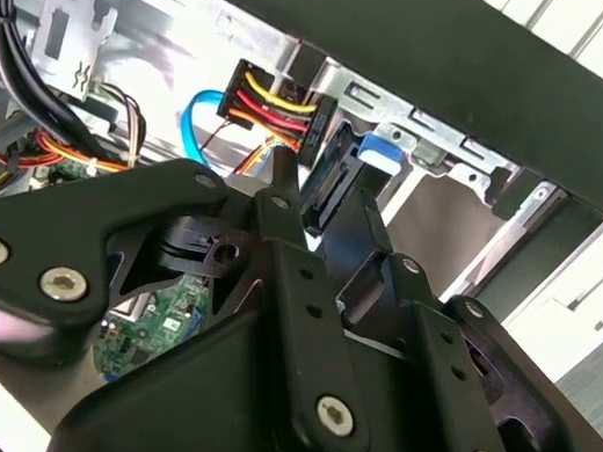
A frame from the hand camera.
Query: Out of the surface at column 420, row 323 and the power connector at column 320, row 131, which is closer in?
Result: the surface at column 420, row 323
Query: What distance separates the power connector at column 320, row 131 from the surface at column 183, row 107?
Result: Roughly 20.2 centimeters in a straight line.
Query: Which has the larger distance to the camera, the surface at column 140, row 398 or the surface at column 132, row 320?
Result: The more distant is the surface at column 132, row 320.
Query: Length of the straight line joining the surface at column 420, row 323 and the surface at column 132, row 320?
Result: Just about 35.4 centimeters.
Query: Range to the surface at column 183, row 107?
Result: 32.3 centimeters, roughly.
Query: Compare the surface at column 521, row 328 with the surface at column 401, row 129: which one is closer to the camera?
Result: the surface at column 401, row 129
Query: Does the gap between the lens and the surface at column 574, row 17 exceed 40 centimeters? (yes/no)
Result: No.
